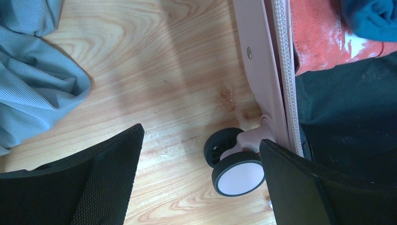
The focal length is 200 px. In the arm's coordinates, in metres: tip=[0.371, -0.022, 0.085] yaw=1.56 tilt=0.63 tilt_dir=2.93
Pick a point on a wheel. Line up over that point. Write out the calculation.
Wheel: at (236, 174)
Spot straight below the gripper: (192, 114)
Gap right in the picture ≈ 0.036 m
Gap up in the picture ≈ -0.043 m
Picture right, in the arm's axes = (cos(yaw), sin(yaw)) = (cos(1.56), sin(1.56)) = (0.011, 1.000)
Picture up, in the arm's axes = (-sin(yaw), cos(yaw)) = (-1.000, 0.011)
Move = gap right × picture right + gap up × picture up = 0.036 × (0.011, 1.000) + (-0.043) × (-1.000, 0.011) = (0.043, 0.036) m
Target = tip + move = (0.371, -0.022) + (0.043, 0.036) = (0.414, 0.014) m
Distance to move = √(0.043² + 0.036²) = 0.056 m
Lined up already (within 0.02 m)? 0.056 ≥ 0.02, so no
